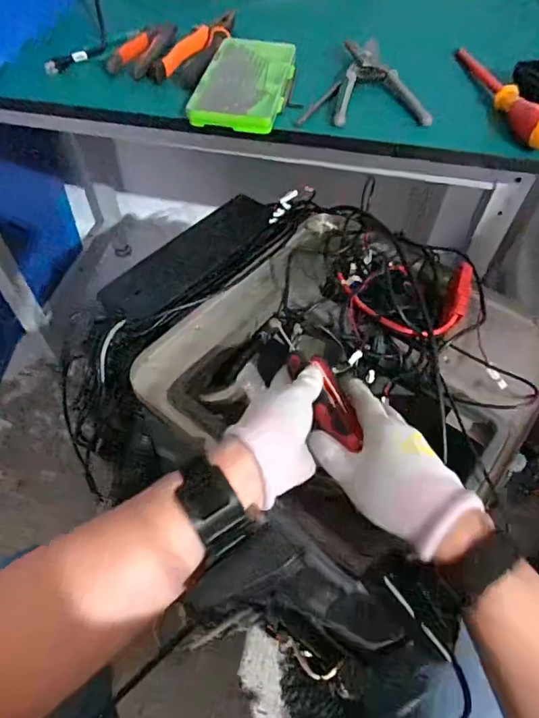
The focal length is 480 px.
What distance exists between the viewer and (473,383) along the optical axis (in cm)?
53.9

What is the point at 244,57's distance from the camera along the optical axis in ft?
1.987

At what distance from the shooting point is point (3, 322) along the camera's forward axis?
1085 millimetres

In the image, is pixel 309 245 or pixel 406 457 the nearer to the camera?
pixel 406 457

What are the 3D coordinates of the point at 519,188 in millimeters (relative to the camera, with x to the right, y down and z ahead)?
(310, -212, 599)

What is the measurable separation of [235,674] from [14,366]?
2.847 feet

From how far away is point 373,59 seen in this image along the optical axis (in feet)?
1.978

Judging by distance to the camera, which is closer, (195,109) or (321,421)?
(321,421)

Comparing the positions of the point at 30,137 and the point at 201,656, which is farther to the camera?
the point at 30,137

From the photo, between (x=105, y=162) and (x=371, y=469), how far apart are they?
1.275m

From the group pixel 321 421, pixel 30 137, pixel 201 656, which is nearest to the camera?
pixel 321 421

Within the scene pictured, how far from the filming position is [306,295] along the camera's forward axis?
62.1cm

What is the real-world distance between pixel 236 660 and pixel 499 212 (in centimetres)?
85.9

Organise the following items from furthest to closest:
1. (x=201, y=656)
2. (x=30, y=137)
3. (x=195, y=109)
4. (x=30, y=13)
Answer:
(x=30, y=137)
(x=201, y=656)
(x=30, y=13)
(x=195, y=109)

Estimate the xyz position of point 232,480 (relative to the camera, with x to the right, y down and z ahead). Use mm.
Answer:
(-26, 84, 335)

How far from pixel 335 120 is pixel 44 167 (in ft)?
3.262

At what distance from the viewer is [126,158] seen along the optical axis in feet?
4.452

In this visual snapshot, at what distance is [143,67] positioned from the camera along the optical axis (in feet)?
1.979

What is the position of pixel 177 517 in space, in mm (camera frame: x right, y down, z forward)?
(-61, 105, 320)

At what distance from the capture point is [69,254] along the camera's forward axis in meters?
1.443

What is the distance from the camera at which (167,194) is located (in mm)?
1474

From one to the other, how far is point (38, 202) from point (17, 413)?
570mm

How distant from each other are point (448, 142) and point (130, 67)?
1.312ft
